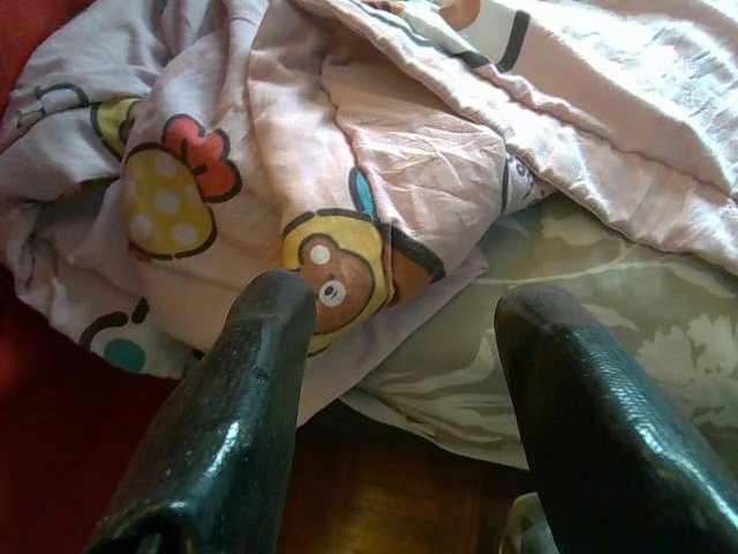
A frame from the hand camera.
Depth of the surface at 450,201 from the viewer, in cm? Round it. Answer in a sentence. -> Measured from the camera, the surface at 450,201 is 26 cm away.
quick q: the surface at 544,334 under 10 cm from the cam? -> Yes.
I want to know how far the surface at 326,372 is from the camera. (Unit: cm) Round it. Answer in a sentence. -> From the viewpoint of this photo, the surface at 326,372 is 30 cm away.
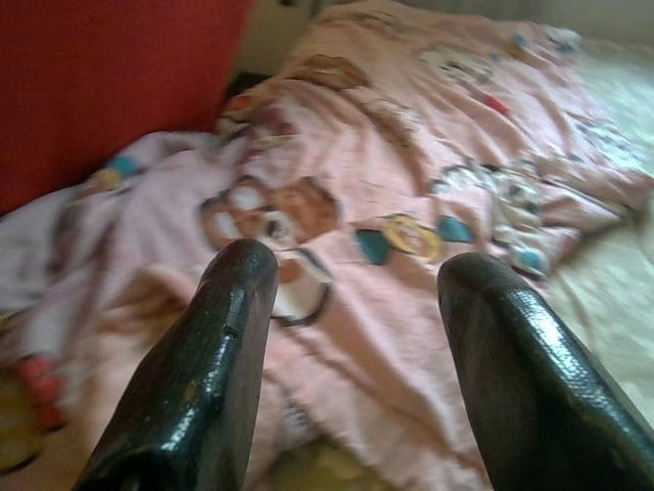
Depth of the surface at 277,195 from the viewer, in cm? Round it. Answer in a sentence. -> Measured from the camera, the surface at 277,195 is 55 cm away.
quick q: the surface at 410,192 under 34 cm from the cam? -> No.
I want to know how far the surface at 127,20 is from the camera. (Unit: cm) Round it. Answer in a sentence. -> From the viewpoint of this photo, the surface at 127,20 is 38 cm away.
